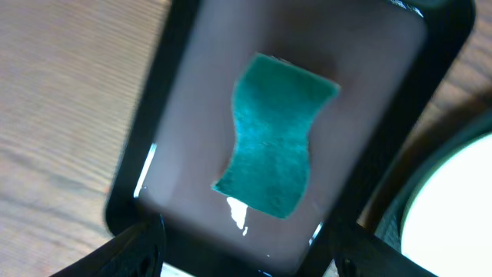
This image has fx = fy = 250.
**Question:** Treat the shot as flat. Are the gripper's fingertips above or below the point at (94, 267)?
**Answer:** above

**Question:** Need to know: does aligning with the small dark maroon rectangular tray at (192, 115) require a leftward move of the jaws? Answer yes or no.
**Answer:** yes

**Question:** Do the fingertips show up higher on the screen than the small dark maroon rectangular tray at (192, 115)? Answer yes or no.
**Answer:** no

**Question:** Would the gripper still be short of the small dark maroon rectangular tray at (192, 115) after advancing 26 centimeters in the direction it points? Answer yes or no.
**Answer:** no

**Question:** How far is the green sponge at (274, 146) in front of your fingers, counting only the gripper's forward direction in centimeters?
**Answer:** 10.2

